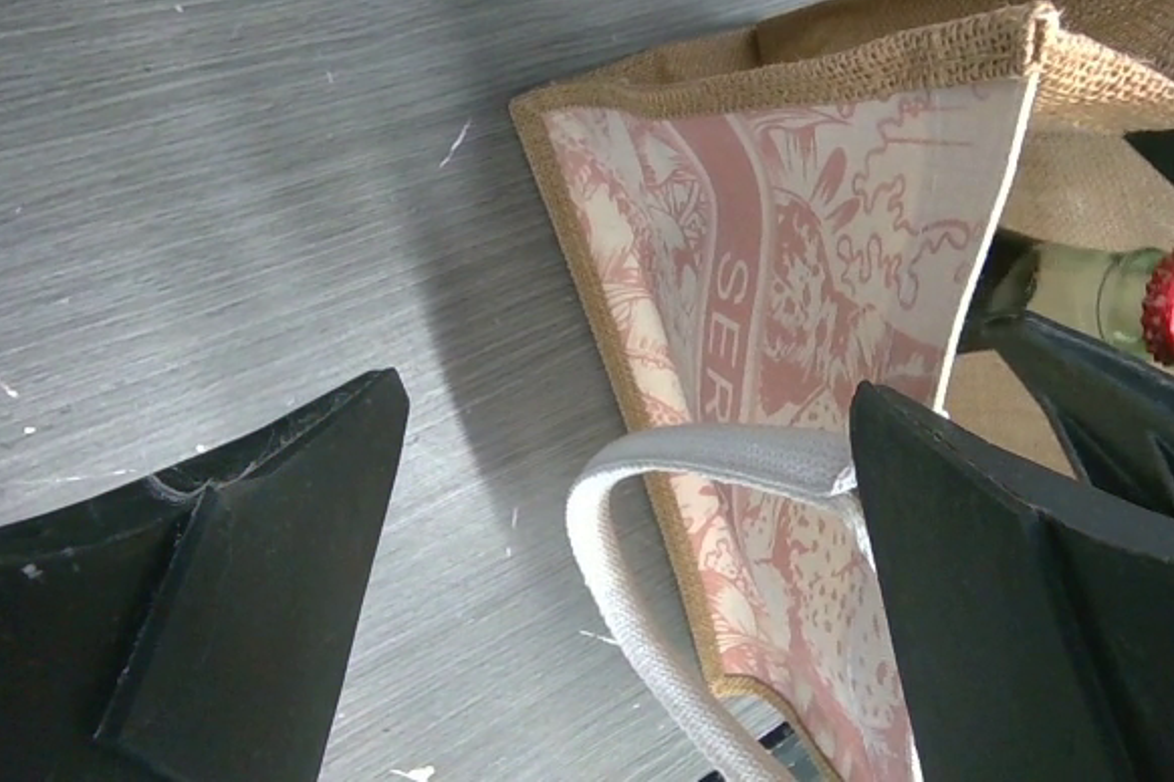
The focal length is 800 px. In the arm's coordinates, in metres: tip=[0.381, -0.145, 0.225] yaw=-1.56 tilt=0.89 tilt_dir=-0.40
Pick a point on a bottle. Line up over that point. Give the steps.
Bottle: at (1154, 303)
Going straight down, the gripper lands at: (409, 296)
Gap right in the image ≈ 0.122 m
Gap up in the image ≈ 0.015 m
Image right, in the arm's axes = (cos(yaw), sin(yaw)) = (cos(-1.56), sin(-1.56)) = (0.011, -1.000)
Image up, in the arm's axes = (-sin(yaw), cos(yaw)) = (1.000, 0.011)
Move = gap right × image right + gap up × image up = 0.122 × (0.011, -1.000) + 0.015 × (1.000, 0.011) = (0.016, -0.122) m
Target = tip + move = (0.381, -0.145) + (0.016, -0.122) = (0.397, -0.267) m
Distance to move = √(0.016² + (-0.122)²) = 0.123 m
Lined up before the move (within 0.02 m)? 0.123 ≥ 0.02, so no
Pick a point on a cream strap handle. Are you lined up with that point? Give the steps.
Cream strap handle: at (801, 464)
Going straight down, the gripper lands at: (409, 296)
Gap right in the image ≈ 0.037 m
Gap up in the image ≈ -0.017 m
Image right, in the arm's axes = (cos(yaw), sin(yaw)) = (cos(-1.56), sin(-1.56)) = (0.011, -1.000)
Image up, in the arm's axes = (-sin(yaw), cos(yaw)) = (1.000, 0.011)
Move = gap right × image right + gap up × image up = 0.037 × (0.011, -1.000) + (-0.017) × (1.000, 0.011) = (-0.017, -0.037) m
Target = tip + move = (0.381, -0.145) + (-0.017, -0.037) = (0.364, -0.182) m
Distance to move = √((-0.017)² + (-0.037)²) = 0.041 m
Lined up (within 0.02 m)? 0.041 ≥ 0.02, so no
